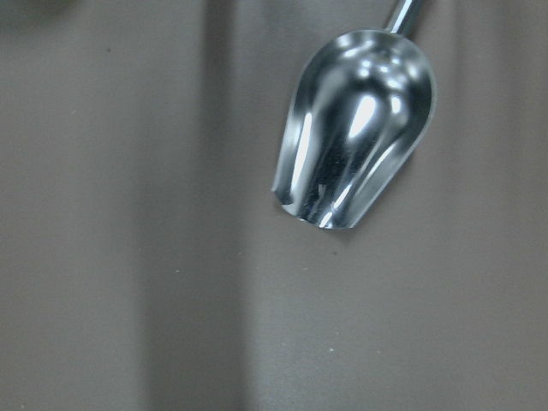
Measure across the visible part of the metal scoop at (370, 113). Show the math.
True size ≈ 9.6 cm
Endpoints: (300, 80), (420, 137)
Apparent size = √((420 - 300)² + (137 - 80)²) = 133 px
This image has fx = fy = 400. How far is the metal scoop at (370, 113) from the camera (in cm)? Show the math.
Depth = focal length × true size / apparent size = 400 × 9.6 / 133 = 28.9 cm
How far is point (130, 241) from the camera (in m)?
0.328
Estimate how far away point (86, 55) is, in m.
0.326
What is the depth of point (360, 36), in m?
0.276
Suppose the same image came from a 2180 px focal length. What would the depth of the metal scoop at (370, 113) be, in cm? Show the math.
Depth = focal length × true size / apparent size = 2180 × 9.6 / 133 = 157.4 cm
